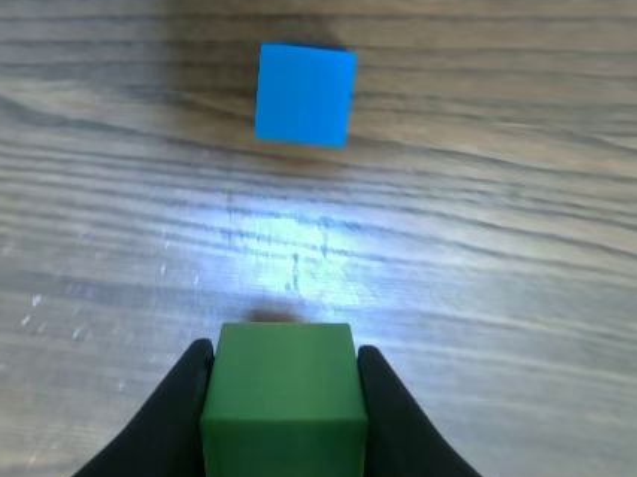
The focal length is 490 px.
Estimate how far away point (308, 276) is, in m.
0.182
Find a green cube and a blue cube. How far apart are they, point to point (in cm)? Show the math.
Green cube: pixel (284, 410), depth ≈ 7.4 cm
Blue cube: pixel (308, 75), depth ≈ 13.2 cm
Offset in the image plane ≈ 6.8 cm
Depth offset = 13.2 - 7.4 = 5.8 cm
Straight-line distance = sqrt(offset in the image plane^2 + depth offset^2) = sqrt(6.8^2 + 5.8^2) = 8.9 cm
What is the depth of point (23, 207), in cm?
17.7
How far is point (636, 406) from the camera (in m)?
0.196
